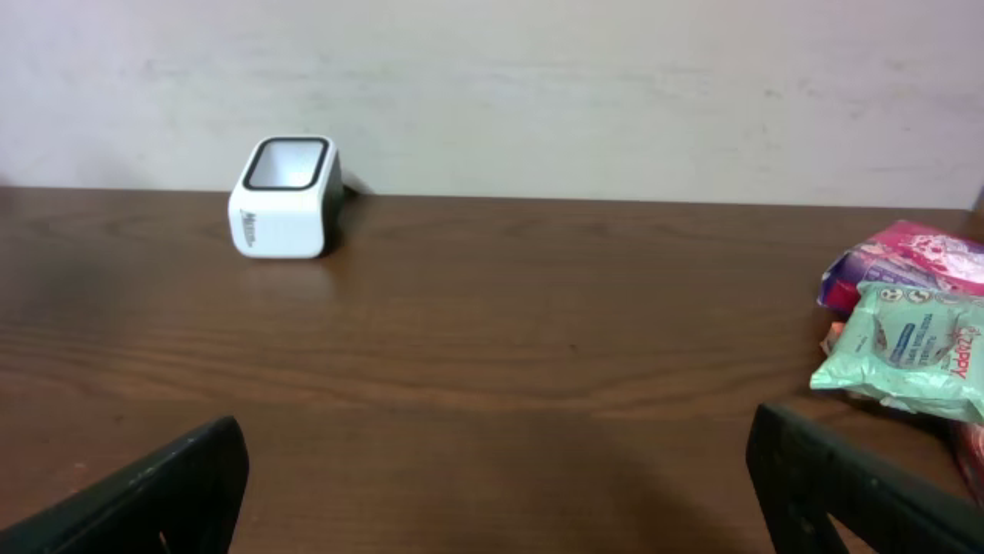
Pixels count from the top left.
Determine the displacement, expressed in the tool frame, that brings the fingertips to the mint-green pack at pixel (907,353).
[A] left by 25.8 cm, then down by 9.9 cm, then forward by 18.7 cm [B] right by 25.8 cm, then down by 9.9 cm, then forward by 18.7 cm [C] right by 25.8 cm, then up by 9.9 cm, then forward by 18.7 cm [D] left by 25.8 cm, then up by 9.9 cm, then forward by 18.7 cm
B
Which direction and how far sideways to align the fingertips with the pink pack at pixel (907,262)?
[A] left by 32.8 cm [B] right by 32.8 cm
B
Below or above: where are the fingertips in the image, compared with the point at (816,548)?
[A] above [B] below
A
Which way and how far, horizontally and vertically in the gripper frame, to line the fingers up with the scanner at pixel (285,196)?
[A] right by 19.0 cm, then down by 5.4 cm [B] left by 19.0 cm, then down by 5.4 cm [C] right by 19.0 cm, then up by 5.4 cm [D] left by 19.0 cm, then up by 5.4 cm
B
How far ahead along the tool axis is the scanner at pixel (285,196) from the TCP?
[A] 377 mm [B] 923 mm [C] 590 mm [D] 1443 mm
A
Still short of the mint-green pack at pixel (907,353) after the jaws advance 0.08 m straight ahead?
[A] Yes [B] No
A
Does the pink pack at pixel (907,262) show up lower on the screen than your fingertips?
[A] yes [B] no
B
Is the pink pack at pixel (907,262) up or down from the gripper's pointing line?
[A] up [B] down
B
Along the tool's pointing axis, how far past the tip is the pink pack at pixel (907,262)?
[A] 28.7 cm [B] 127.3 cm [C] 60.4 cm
A
